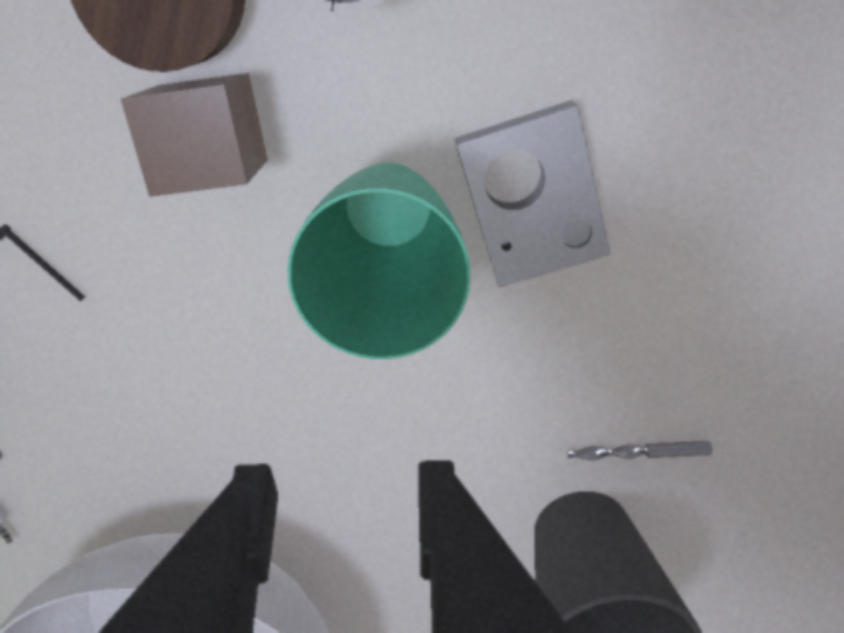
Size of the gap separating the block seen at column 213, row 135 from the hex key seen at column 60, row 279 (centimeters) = 7
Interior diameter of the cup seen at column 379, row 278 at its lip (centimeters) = 6
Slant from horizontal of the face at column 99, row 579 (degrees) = 88
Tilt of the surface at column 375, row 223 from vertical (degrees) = 90
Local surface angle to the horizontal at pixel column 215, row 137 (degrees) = 0
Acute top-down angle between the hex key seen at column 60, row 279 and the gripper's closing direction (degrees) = 51
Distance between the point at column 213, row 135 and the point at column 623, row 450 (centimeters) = 24
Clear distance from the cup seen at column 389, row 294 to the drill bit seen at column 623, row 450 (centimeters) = 13
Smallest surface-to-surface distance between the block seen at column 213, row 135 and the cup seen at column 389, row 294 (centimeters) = 3
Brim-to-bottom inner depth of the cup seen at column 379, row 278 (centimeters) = 8
